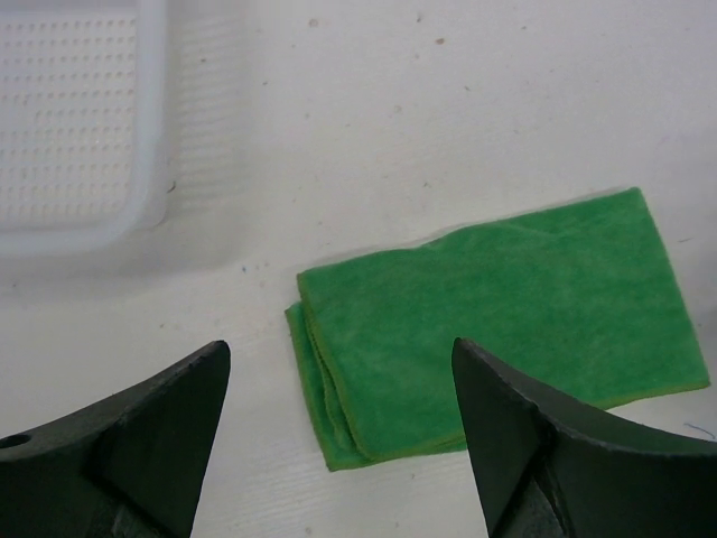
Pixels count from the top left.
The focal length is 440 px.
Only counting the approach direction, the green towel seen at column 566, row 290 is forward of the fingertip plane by 12.4 centimeters.
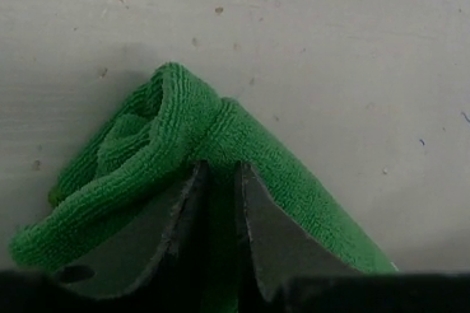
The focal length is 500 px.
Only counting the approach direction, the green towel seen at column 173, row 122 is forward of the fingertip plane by 0.8 centimeters.
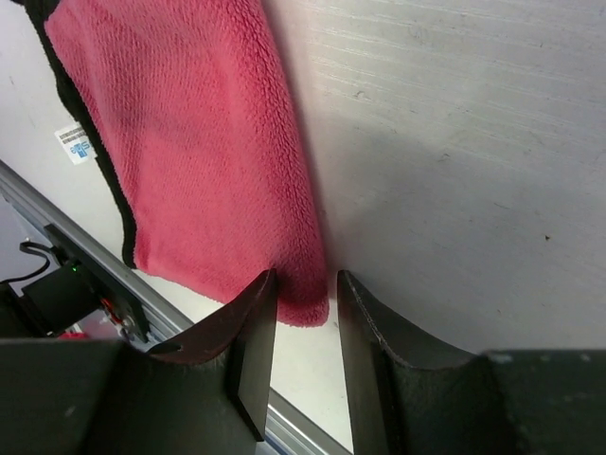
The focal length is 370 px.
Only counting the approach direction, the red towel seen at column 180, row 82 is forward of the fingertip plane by 4.6 centimeters.
